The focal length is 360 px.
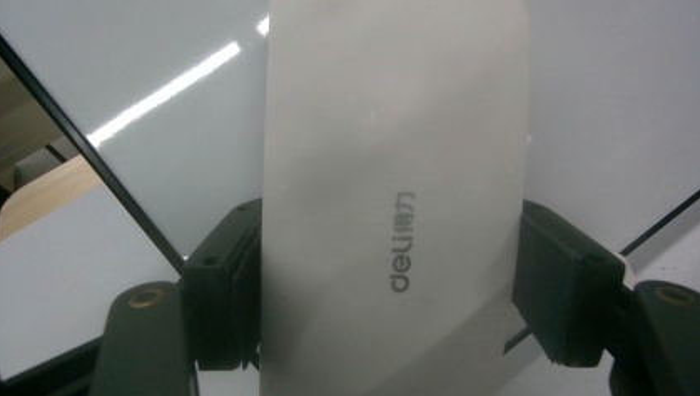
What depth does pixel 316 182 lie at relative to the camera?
0.269 ft

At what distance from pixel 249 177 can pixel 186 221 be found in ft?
0.079

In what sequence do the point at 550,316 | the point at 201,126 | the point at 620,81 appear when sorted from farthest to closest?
the point at 620,81 > the point at 201,126 > the point at 550,316

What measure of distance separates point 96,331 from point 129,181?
0.163 meters

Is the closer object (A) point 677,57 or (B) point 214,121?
(B) point 214,121

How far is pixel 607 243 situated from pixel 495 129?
86mm

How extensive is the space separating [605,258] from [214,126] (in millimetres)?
95

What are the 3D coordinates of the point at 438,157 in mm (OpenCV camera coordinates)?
(20, -9, 83)

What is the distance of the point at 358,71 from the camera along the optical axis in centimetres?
8.2

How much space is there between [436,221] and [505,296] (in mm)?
25

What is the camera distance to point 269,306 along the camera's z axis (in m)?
0.083

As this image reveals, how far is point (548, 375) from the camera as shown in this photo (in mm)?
143

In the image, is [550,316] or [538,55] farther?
[538,55]

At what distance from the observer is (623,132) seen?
12.8 cm

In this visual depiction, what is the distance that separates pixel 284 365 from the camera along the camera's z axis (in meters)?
0.084

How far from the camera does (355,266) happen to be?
0.271 feet

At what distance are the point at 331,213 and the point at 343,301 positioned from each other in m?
0.020

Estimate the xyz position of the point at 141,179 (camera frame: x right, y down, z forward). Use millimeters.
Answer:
(-55, -5, 95)

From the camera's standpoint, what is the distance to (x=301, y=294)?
0.271 ft

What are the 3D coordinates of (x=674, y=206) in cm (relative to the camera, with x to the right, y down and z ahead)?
(12.7, 0.3, 14.0)

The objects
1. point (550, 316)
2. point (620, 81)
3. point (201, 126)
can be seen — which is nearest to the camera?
point (550, 316)

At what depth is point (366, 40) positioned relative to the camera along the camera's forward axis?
82 mm

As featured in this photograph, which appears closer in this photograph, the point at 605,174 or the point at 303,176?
the point at 303,176
